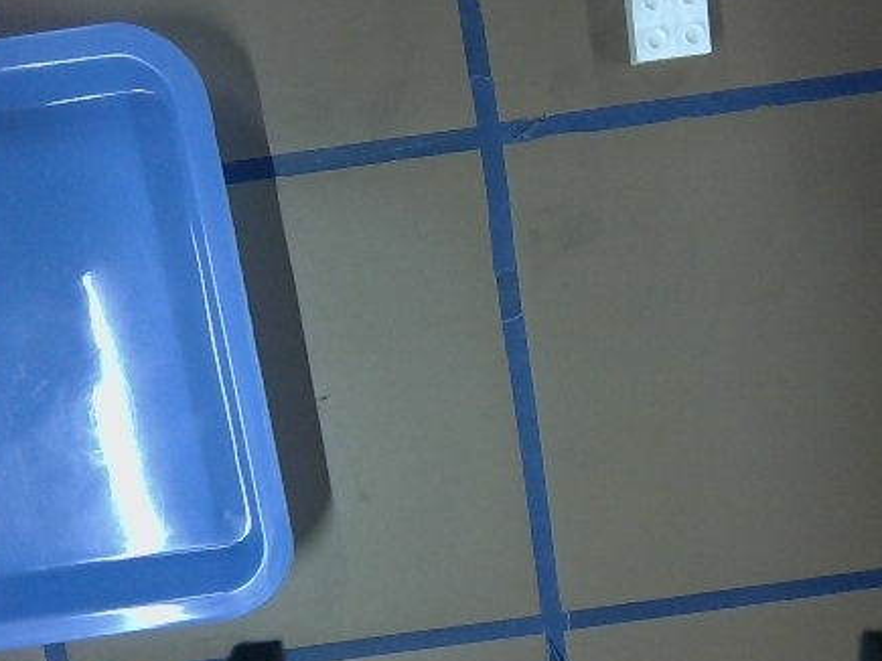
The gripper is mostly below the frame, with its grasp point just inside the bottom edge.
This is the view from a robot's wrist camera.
[request] Which direction, left or right, aligns the end effector with the white block located at (666, 9)?
[reply] right
[request] How far should the end effector advance along its axis to be level with the white block located at (666, 9)? Report lengths in millimeters. Digits only.
[reply] 252
[request] in the cam frame, jaws up or down toward the white block located at (666, 9)
[reply] up
